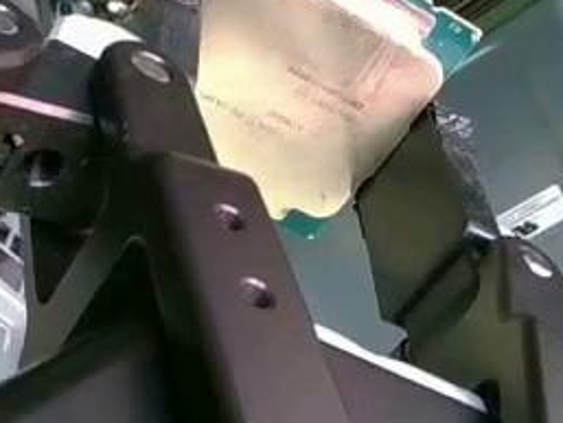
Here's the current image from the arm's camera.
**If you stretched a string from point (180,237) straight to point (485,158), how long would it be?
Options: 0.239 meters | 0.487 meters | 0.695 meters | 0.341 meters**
0.239 meters

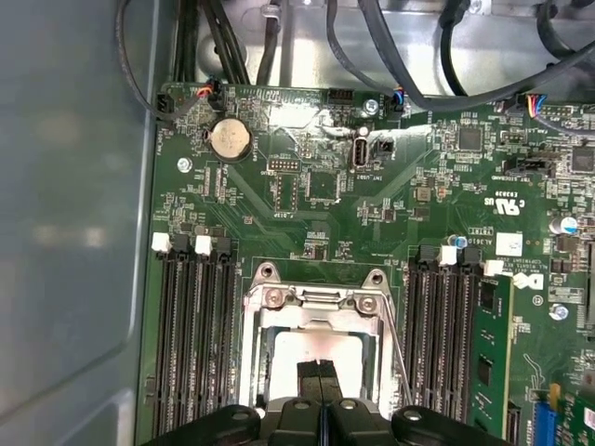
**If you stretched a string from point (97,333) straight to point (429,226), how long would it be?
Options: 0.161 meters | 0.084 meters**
0.161 meters

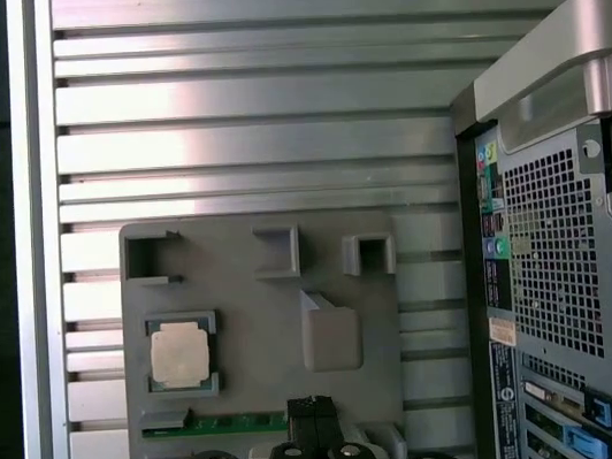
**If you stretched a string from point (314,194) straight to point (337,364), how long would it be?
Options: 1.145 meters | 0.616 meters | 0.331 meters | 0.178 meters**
0.178 meters

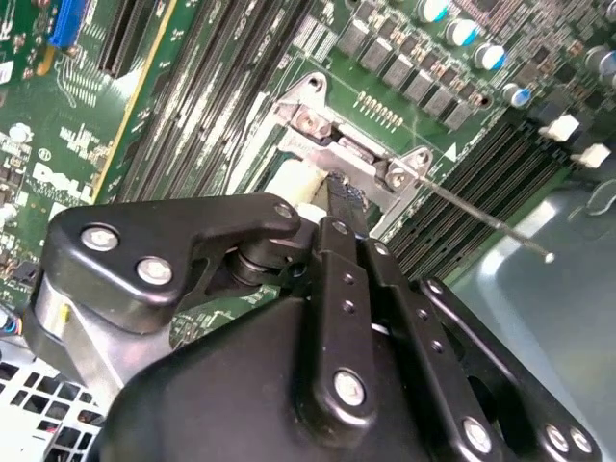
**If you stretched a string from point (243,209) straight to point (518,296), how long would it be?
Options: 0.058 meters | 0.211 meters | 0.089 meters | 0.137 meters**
0.137 meters

